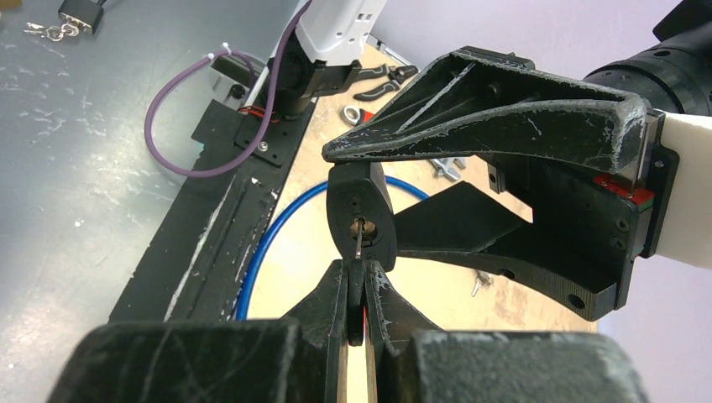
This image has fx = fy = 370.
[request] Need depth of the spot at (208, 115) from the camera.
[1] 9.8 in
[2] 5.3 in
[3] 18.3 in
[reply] [3]
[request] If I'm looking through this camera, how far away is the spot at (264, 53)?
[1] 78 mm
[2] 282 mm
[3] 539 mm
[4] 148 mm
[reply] [3]
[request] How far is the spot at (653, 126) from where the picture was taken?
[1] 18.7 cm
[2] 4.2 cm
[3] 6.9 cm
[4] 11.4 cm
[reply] [4]
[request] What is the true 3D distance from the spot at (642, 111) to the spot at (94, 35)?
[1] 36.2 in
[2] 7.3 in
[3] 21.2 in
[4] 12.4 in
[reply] [3]
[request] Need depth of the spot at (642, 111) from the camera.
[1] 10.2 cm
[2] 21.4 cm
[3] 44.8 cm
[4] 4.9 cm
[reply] [1]
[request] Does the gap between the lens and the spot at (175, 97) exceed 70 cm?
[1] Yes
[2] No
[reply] [2]
